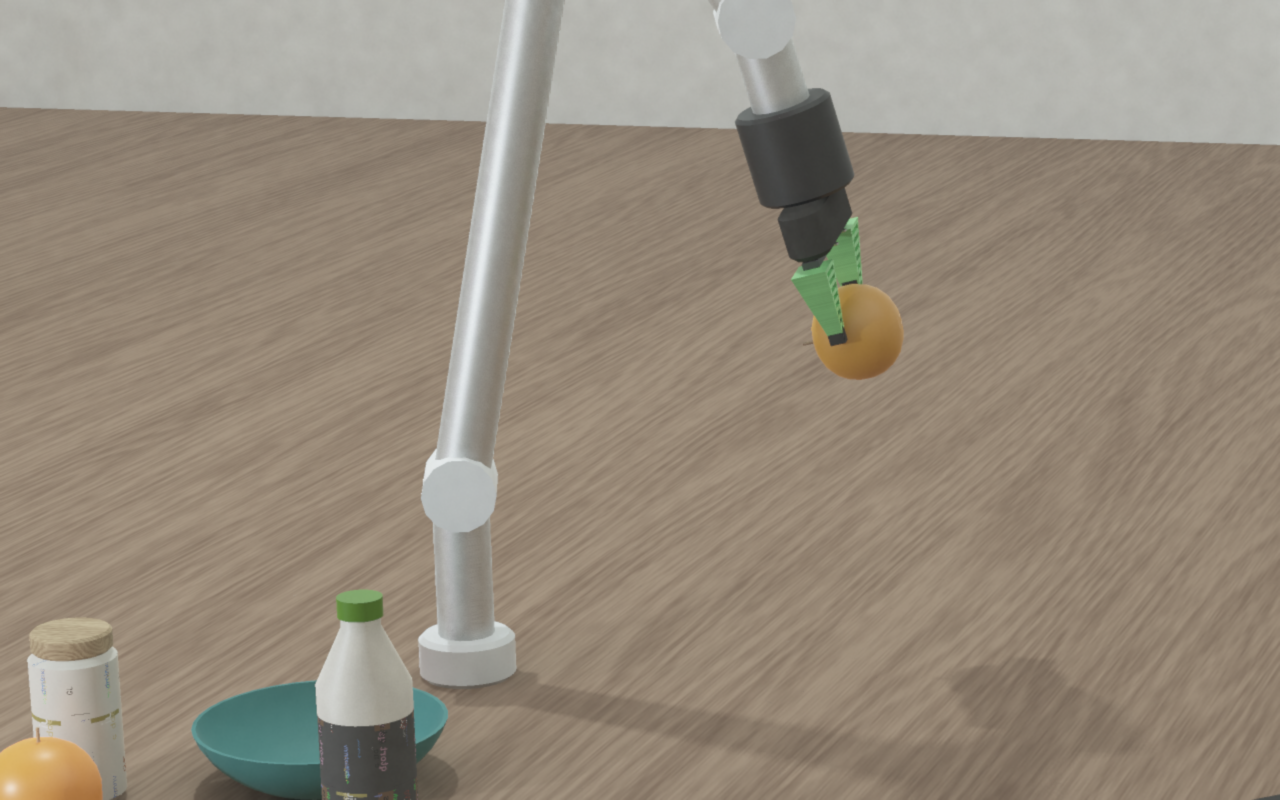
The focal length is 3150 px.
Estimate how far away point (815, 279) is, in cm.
233.8
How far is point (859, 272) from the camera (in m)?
2.445
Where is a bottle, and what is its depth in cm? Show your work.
Position in the image: (365, 709)
Edge pixels: (316, 698), (412, 693)
Span in pixels = √((412 − 316)² + (698 − 693)²) = 96 px
True span ≈ 6.1 cm
Depth = focal length × true span ÷ span in pixels = 3150 × 6.1 ÷ 96 = 200.2 cm
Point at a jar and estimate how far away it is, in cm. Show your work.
Position in the image: (80, 693)
Edge pixels: (32, 713), (121, 706)
Span in pixels = √((121 − 32)² + (713 − 706)²) = 89 px
True span ≈ 6.1 cm
Depth = focal length × true span ÷ span in pixels = 3150 × 6.1 ÷ 89 = 215.9 cm
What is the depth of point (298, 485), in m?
3.054
